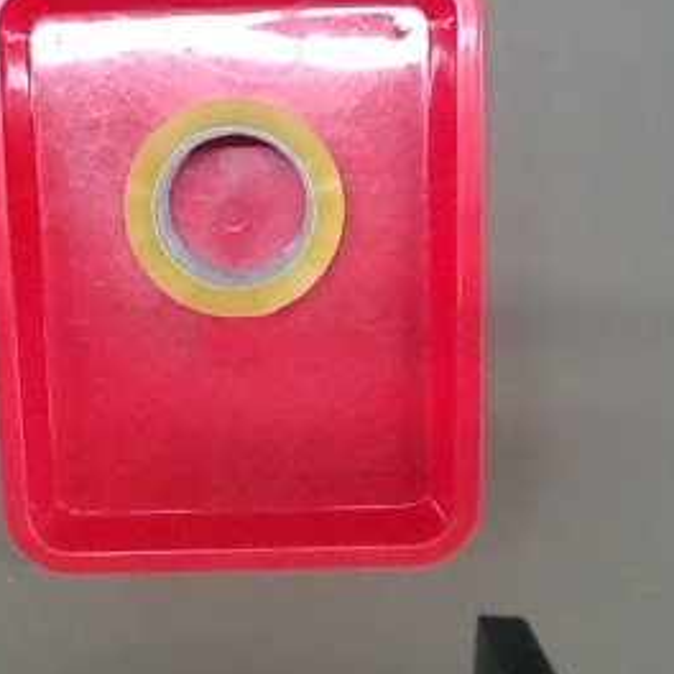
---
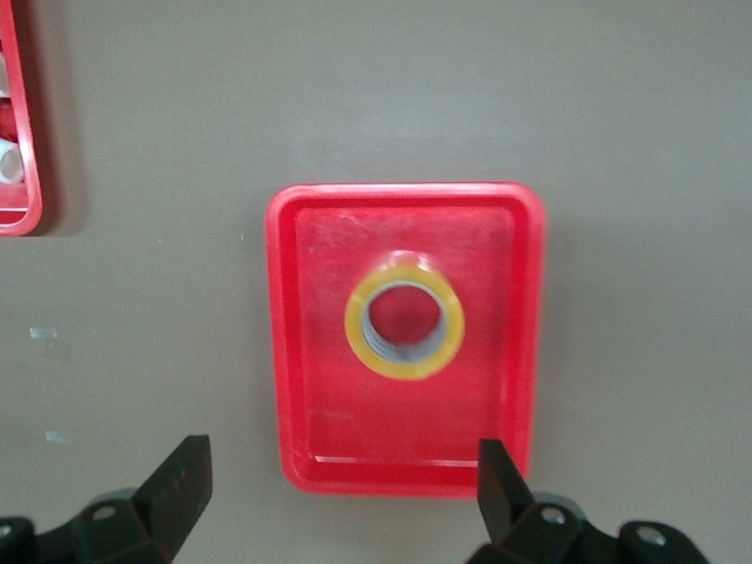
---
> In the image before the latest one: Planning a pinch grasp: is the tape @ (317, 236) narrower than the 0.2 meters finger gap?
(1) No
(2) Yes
(2) Yes
